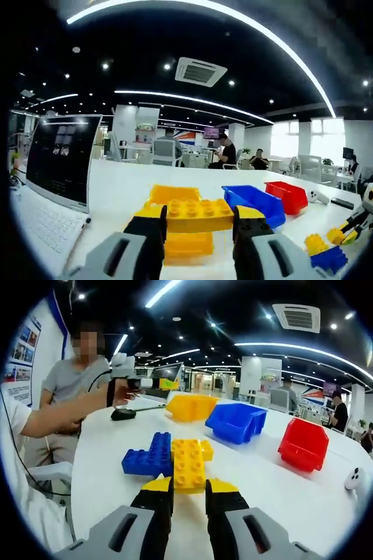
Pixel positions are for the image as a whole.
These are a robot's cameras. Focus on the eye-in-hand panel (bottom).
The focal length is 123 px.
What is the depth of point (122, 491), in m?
0.128
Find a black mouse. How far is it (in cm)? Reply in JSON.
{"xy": [123, 414], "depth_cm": 39.6}
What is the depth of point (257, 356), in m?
3.949
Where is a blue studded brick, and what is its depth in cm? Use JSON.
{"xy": [148, 455], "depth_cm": 15.9}
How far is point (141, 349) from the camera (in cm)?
428.6
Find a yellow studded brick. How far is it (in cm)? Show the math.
Position in the image: (188, 463)
Edges: (173, 465), (204, 463)
Size in the image = √((204 - 173)² + (465 - 463)²) = 31 px
Physical size ≈ 3.2 cm
Depth = focal length · physical size / size in the image = 123 · 3.2 / 31 = 12.7 cm
